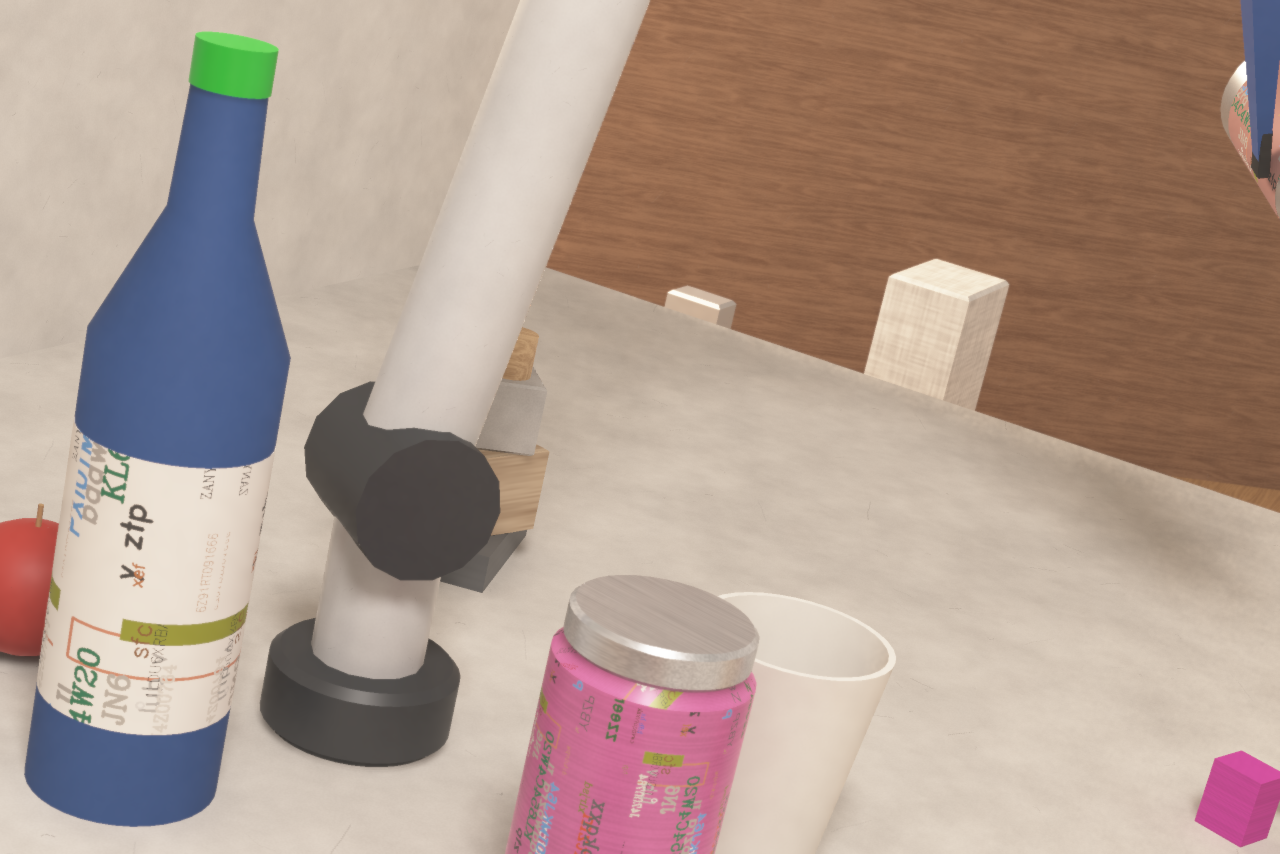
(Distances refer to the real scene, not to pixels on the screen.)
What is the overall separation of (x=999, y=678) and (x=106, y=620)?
1.767 ft

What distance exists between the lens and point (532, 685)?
104.1 cm

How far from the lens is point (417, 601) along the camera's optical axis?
0.926 metres

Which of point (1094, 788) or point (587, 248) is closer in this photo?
point (1094, 788)

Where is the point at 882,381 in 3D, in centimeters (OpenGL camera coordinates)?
(19.1, 3.6, -171.1)

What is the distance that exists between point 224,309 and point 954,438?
89.8 cm

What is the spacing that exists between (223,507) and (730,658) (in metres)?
0.199

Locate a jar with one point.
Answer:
(637, 722)

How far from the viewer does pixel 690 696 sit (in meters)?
0.762

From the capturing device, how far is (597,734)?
2.506 feet

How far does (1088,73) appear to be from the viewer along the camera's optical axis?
4201mm

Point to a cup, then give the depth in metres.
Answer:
(801,721), 0.869 metres

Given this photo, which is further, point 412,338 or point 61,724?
point 412,338

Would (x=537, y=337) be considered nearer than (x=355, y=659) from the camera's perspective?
No

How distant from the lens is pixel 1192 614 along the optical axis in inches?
52.85

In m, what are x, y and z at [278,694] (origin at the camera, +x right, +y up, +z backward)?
(-0.154, -0.114, -0.929)

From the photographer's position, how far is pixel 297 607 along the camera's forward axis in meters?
1.068

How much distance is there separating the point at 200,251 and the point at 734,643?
0.239 metres

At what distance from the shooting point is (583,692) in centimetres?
76.5
